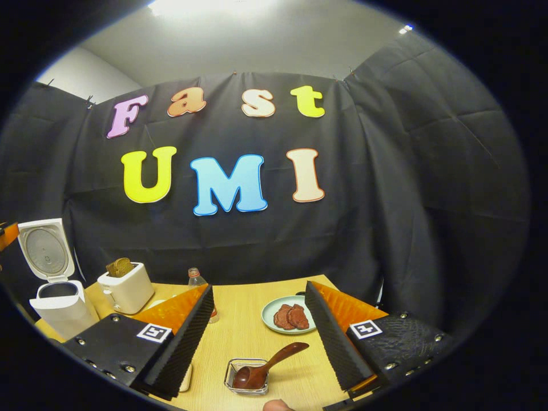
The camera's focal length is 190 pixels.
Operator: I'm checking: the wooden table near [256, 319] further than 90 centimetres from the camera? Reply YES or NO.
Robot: NO
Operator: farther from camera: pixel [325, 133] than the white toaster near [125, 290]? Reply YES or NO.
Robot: YES
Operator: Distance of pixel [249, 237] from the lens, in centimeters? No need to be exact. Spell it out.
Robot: Eighty-three centimetres
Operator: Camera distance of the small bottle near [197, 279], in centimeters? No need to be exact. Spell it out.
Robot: Forty-three centimetres
